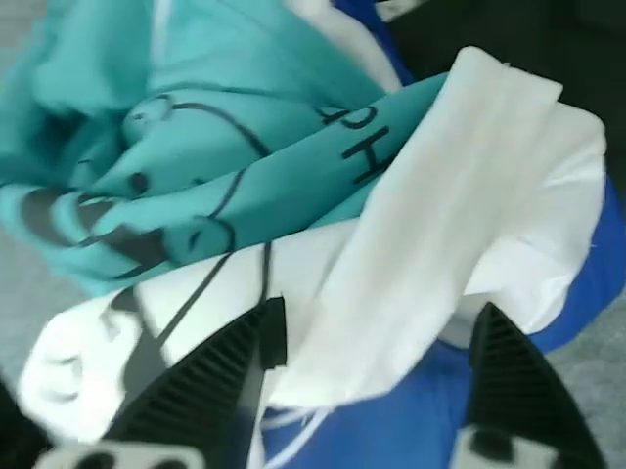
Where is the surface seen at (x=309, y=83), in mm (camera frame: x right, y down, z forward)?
(-1, -63, 183)

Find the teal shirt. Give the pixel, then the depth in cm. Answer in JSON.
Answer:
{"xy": [195, 147], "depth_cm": 18.0}

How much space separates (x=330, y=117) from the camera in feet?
0.588

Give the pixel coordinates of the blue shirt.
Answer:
[391, 419]

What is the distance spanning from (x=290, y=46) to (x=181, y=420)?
150mm

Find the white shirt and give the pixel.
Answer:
(460, 226)

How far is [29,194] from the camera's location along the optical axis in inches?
7.22

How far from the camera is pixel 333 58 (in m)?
0.183

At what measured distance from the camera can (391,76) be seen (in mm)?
184

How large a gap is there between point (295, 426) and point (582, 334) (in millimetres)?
150

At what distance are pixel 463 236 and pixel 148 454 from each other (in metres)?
0.103

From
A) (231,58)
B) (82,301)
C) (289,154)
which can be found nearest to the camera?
(289,154)

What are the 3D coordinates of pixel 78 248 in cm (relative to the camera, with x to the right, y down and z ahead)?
(-9.3, 0.5, 17.7)

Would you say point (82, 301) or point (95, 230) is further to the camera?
point (82, 301)

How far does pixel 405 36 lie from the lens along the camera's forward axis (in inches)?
7.61

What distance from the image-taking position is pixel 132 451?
0.073m

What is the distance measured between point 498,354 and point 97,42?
0.207m

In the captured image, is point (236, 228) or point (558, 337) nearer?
point (236, 228)

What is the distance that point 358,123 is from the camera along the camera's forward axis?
0.160m

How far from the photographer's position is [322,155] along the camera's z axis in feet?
0.528
